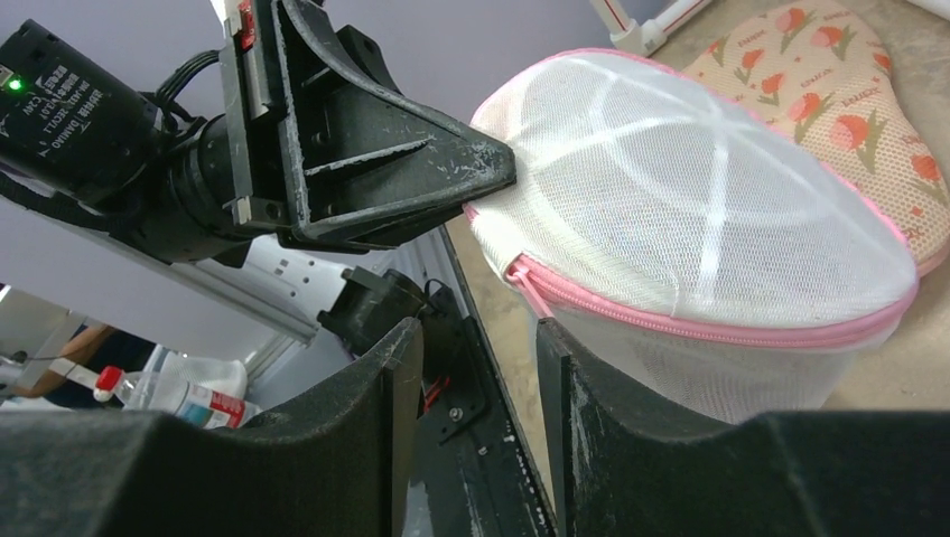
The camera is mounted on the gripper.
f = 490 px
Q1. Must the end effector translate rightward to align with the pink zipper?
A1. Yes.

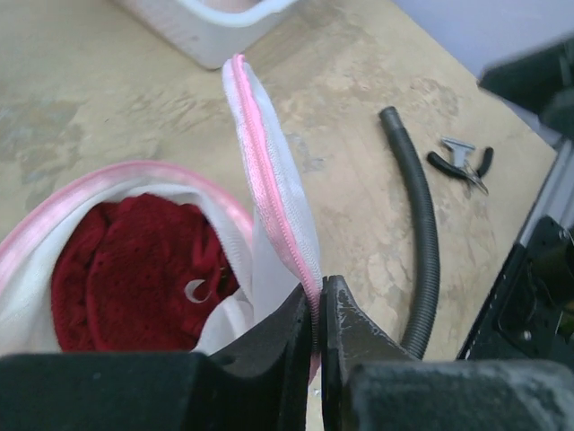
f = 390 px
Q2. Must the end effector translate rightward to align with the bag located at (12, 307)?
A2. No.

